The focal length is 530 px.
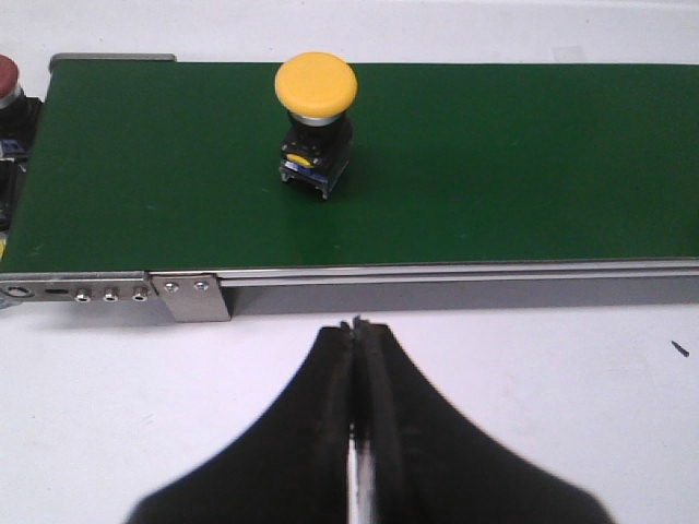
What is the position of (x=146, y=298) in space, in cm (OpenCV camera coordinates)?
(-10.8, 3.2, 28.6)

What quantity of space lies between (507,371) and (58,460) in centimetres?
26.5

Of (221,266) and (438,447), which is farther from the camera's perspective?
(221,266)

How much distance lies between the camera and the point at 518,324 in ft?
1.162

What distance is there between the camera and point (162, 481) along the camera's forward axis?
29.6cm

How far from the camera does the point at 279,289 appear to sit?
35.4 cm

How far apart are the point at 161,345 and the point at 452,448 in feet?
0.965

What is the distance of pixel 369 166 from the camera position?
31.9 cm

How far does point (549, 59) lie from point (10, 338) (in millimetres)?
459

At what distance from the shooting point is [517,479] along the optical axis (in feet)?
0.207

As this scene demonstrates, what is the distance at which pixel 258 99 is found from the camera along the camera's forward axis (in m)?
0.338

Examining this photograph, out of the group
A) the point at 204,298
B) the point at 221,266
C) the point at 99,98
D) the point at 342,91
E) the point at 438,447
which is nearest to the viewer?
the point at 438,447

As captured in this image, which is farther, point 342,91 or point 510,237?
point 510,237

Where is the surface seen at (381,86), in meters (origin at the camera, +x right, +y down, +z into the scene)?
(0.020, -0.098, 0.349)

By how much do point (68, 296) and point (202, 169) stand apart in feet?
0.323

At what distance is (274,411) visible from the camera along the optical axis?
8.1 cm

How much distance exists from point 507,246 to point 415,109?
107 mm

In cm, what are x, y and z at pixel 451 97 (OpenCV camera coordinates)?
(6.6, -9.1, 34.8)

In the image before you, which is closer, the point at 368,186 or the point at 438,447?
the point at 438,447

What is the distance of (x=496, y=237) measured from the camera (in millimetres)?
301

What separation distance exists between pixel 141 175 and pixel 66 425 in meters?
0.148

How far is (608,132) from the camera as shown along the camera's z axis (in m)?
0.342

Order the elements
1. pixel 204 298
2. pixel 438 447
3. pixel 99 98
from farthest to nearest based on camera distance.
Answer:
pixel 99 98 → pixel 204 298 → pixel 438 447
